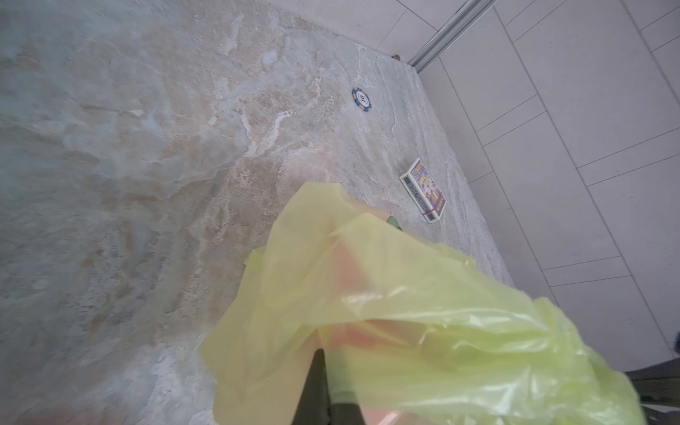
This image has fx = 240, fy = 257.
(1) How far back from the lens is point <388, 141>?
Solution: The camera is 38.2 centimeters from point <388, 141>.
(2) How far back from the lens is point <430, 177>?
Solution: The camera is 38.9 centimeters from point <430, 177>.
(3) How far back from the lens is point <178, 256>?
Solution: The camera is 16.2 centimeters from point <178, 256>.
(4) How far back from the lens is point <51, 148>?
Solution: The camera is 14.2 centimeters from point <51, 148>.
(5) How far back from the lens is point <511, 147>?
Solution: The camera is 52.6 centimeters from point <511, 147>.
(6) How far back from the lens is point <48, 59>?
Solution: The camera is 15.5 centimeters from point <48, 59>.
